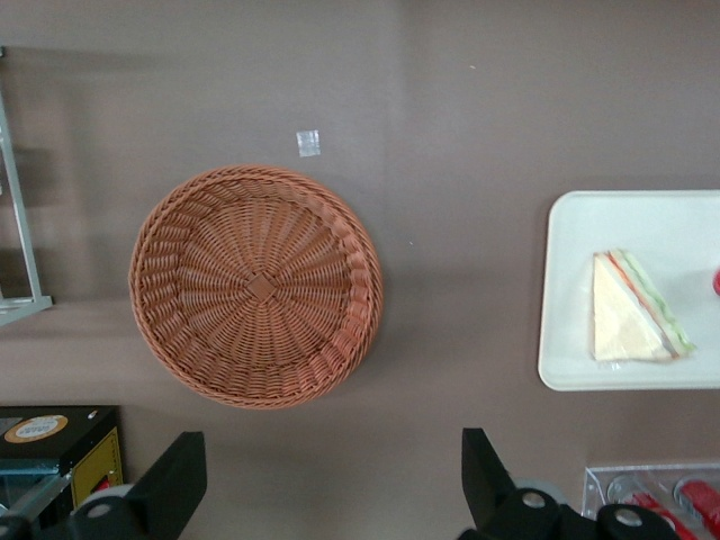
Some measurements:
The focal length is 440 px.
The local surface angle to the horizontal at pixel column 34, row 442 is 89 deg.
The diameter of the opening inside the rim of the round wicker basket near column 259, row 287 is 27.6cm.
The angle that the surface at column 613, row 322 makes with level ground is 4 deg.
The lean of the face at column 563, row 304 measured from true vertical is 89 deg.
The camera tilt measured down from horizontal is 80 deg.
